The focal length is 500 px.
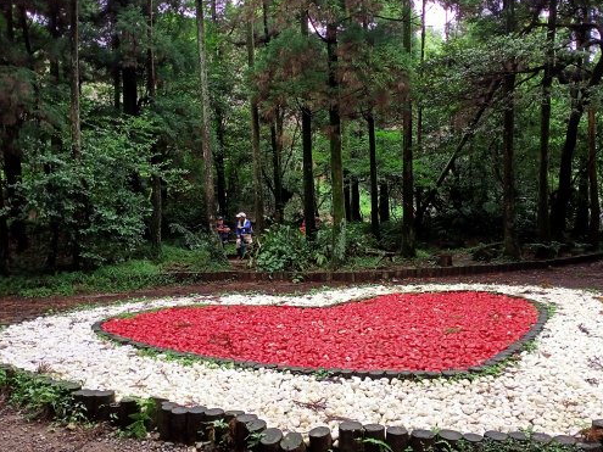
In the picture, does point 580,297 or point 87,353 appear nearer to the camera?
point 87,353

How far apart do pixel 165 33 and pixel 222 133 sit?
4.96 metres

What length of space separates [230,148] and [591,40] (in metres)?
12.6

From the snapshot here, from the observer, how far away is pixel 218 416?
3468 millimetres

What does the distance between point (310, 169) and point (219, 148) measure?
5.28m

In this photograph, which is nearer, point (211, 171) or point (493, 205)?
point (211, 171)

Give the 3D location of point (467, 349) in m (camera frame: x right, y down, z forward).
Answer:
(1.70, 1.26, 5.02)

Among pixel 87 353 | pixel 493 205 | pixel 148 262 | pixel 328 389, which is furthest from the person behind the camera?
pixel 493 205

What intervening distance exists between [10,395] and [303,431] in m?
2.94

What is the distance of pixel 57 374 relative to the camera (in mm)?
4803

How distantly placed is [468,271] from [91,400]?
8.69 m

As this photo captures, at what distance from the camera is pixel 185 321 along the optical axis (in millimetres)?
6957

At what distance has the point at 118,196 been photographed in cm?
1202

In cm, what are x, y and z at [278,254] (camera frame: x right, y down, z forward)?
(-53, 65, 1155)

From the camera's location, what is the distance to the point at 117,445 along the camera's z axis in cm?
357

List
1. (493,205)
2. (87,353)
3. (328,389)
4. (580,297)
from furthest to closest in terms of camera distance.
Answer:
(493,205)
(580,297)
(87,353)
(328,389)

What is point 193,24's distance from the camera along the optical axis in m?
17.4

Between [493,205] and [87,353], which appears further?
[493,205]

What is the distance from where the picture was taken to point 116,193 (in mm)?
12027

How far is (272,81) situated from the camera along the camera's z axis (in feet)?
36.5

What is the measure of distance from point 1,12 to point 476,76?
11.6m

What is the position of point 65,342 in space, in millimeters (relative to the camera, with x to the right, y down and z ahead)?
(-2816, 1395, 6089)

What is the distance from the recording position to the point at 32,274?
1140 centimetres
